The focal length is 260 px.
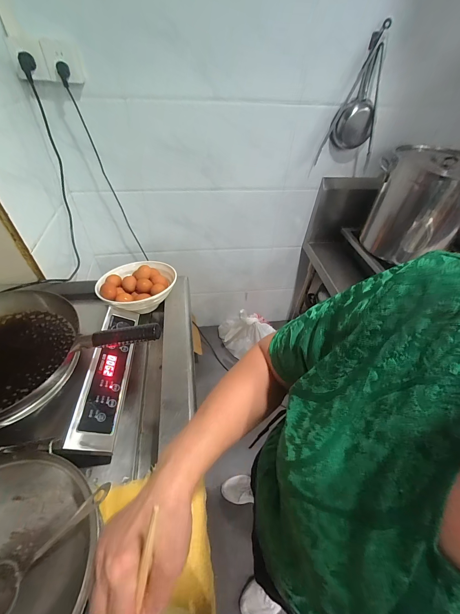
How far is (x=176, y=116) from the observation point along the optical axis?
0.855 meters

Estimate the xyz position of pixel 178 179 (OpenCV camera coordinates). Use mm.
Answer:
(-204, -503, 1021)

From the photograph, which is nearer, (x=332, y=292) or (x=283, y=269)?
(x=332, y=292)

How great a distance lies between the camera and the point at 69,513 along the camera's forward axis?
1.340ft

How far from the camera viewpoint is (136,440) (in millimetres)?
573

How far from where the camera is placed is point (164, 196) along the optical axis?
106.9 cm

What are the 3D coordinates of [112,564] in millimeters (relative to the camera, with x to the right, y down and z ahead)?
(-90, 197, 199)

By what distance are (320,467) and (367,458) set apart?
3.9 centimetres

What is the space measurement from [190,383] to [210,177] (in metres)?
0.816

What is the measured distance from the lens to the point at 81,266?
3.811ft

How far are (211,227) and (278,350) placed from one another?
39.11 inches

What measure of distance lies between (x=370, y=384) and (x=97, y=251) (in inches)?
48.36

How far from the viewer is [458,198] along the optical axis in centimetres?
81.2

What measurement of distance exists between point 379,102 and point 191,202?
2.433 feet

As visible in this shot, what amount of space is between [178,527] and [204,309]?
1356mm

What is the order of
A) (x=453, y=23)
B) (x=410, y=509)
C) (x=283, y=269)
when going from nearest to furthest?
(x=410, y=509) < (x=453, y=23) < (x=283, y=269)

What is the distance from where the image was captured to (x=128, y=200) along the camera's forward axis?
1.056m

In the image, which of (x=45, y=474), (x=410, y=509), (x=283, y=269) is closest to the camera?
(x=410, y=509)

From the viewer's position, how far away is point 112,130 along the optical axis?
87.3 centimetres

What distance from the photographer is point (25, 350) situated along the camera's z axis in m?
0.533

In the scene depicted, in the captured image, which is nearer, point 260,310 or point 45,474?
point 45,474

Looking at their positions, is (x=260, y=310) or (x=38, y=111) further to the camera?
(x=260, y=310)

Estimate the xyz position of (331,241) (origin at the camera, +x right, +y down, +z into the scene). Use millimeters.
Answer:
(484, -310, 1235)
